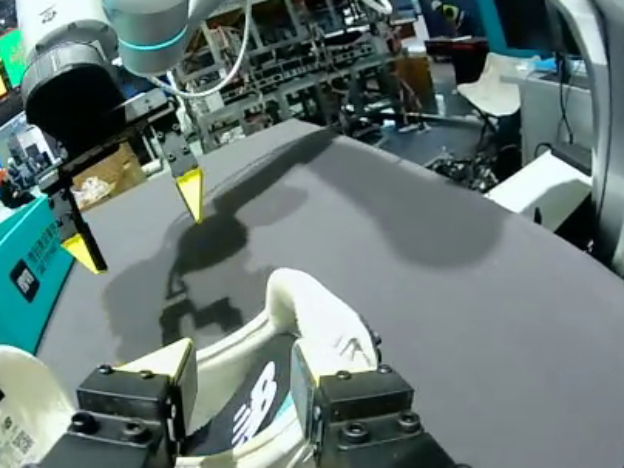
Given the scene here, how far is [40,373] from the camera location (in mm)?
97

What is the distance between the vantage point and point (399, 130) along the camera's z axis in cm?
267.7

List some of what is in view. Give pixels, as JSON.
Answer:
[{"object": "shoe", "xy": [301, 317]}]

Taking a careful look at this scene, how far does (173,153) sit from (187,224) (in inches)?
12.30

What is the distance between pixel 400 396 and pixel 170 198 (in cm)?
66.7

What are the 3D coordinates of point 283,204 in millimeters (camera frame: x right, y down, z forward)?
(-42, -43, 479)

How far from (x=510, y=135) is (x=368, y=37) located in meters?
1.39

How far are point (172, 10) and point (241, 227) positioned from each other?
1.024 ft

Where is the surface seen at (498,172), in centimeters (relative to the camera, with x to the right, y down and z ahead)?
(94.9, -29.4, 143.7)

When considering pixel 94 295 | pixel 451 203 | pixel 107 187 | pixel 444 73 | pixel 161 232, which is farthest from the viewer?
pixel 444 73

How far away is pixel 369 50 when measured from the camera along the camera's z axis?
239.2 cm

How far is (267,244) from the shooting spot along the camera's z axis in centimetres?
40.0

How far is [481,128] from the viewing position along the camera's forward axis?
2.27 meters

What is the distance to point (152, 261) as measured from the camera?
0.44 meters

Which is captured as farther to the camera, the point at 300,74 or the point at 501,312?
the point at 300,74

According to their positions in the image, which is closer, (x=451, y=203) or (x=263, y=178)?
(x=451, y=203)

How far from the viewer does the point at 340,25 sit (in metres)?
2.27

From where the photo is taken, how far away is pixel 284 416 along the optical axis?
0.12 meters
